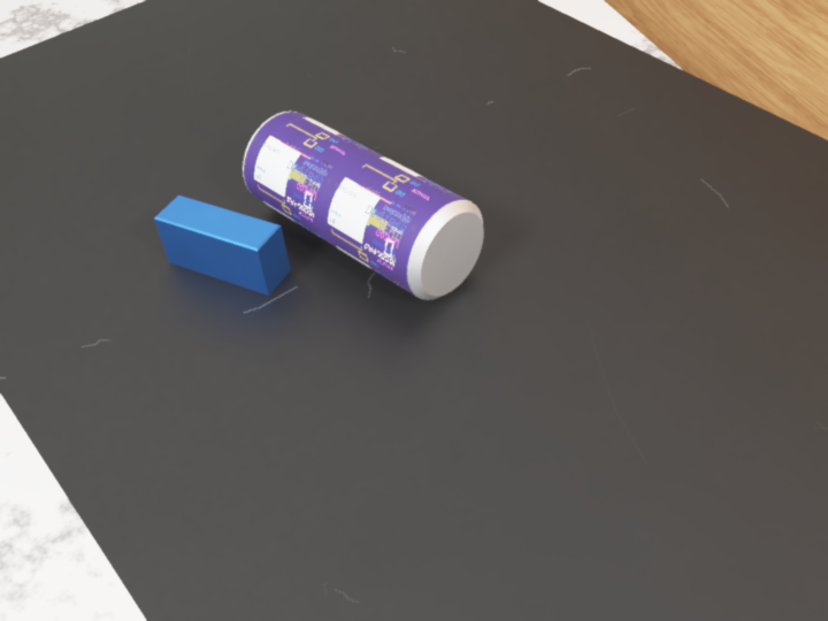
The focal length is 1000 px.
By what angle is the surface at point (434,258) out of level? about 90°
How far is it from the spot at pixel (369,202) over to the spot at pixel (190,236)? about 10 centimetres
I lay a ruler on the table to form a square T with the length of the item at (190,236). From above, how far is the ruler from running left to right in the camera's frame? about 57°
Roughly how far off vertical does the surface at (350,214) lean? about 34°
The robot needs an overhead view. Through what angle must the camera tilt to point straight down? about 46°
